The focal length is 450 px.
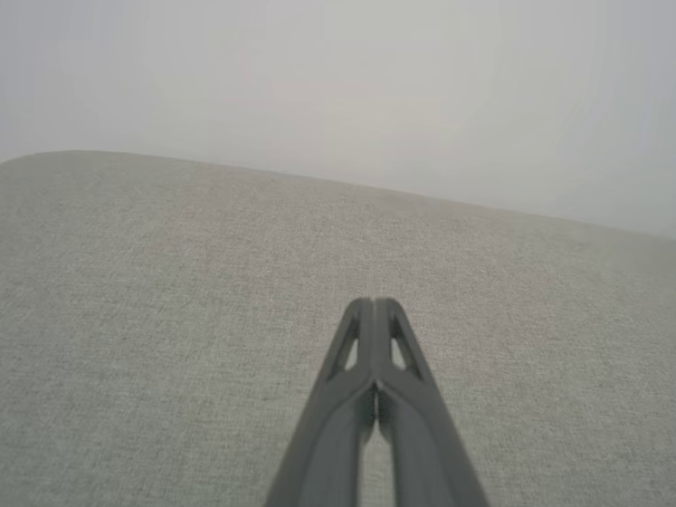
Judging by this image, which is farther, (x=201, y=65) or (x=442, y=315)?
(x=201, y=65)

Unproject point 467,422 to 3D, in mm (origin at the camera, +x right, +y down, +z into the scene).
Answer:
(68, 88, 229)

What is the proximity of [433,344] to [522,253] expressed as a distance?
0.158 meters

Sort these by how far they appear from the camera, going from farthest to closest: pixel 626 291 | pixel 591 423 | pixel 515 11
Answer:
pixel 515 11, pixel 626 291, pixel 591 423

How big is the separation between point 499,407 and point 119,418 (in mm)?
192

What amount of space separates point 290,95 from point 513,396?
0.509 meters

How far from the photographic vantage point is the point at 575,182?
67.1 centimetres

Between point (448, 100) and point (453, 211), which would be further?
point (448, 100)

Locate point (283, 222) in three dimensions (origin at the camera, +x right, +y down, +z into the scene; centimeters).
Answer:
(-4.5, -2.7, 38.6)

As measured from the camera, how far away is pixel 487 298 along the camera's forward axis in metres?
0.314

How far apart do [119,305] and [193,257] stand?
6.2 cm

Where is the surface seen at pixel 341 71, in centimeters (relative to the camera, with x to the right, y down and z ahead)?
(0.6, -24.9, 60.1)

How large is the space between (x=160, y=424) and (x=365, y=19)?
0.529 m

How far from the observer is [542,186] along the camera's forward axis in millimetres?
675

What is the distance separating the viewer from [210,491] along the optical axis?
0.652 ft

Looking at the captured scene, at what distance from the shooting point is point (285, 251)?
346mm

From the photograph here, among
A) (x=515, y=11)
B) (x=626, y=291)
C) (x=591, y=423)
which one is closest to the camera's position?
(x=591, y=423)

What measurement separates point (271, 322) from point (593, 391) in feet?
0.648

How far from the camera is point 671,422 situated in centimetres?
24.1

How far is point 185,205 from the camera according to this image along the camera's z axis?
1.315 ft

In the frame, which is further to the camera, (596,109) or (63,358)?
(596,109)

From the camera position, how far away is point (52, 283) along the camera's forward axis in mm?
297

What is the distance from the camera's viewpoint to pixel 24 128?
2.186ft
